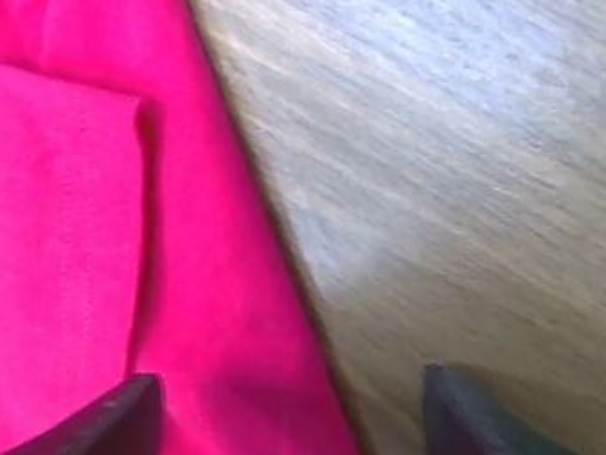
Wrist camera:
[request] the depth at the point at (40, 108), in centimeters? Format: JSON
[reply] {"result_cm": 17.1}
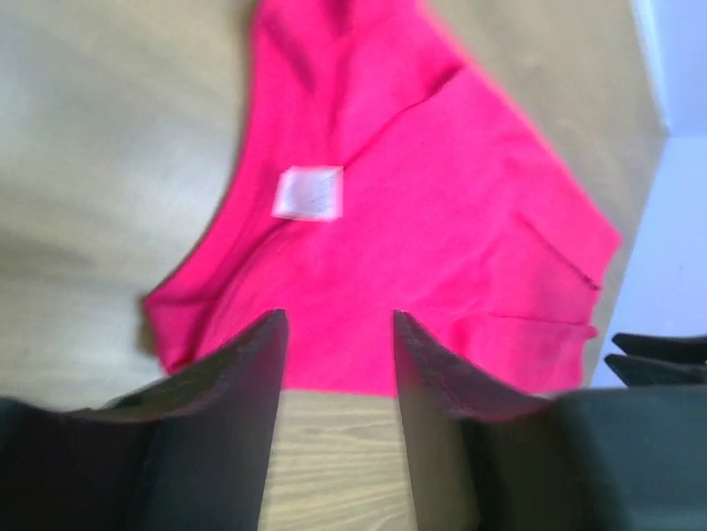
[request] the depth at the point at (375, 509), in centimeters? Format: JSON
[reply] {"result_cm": 37.1}
